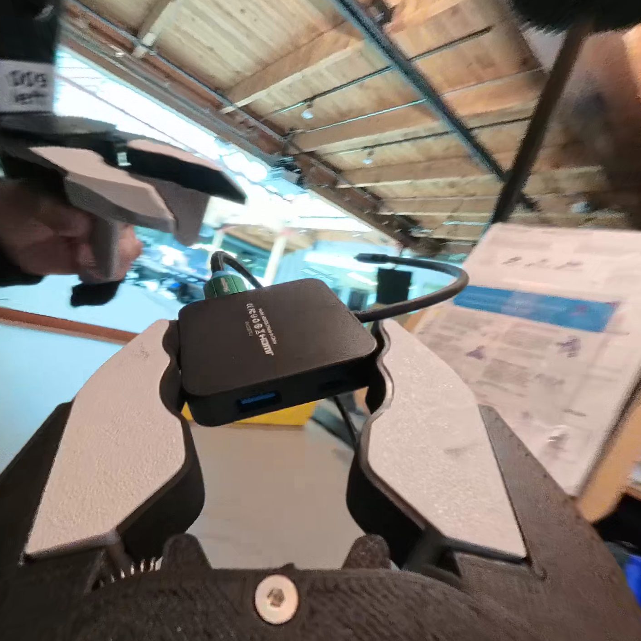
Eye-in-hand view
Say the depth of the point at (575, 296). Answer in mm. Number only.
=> 578
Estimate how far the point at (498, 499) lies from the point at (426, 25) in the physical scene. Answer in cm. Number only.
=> 418.4
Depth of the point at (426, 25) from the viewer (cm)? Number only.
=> 336.4
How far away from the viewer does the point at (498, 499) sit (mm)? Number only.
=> 70
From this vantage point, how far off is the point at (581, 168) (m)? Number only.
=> 4.331
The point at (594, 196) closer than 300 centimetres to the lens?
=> no
